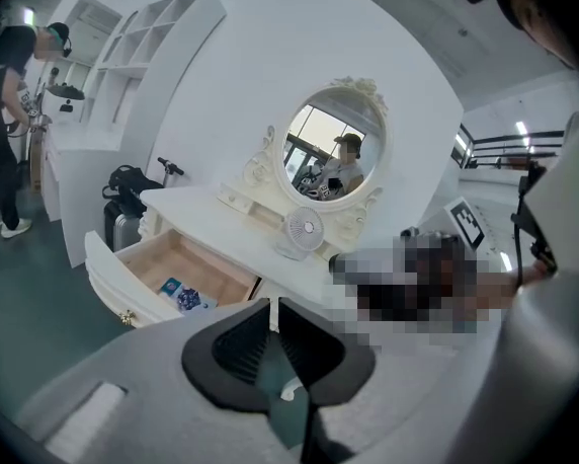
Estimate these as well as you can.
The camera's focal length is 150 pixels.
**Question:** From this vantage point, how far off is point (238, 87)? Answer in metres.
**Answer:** 0.592 metres

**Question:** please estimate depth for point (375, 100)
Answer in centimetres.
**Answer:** 53.8 centimetres

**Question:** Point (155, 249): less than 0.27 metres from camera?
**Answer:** No

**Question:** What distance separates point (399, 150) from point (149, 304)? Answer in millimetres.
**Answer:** 1058 millimetres

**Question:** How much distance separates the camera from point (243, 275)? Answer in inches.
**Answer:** 18.9 inches

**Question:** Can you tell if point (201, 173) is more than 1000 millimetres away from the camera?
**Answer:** No

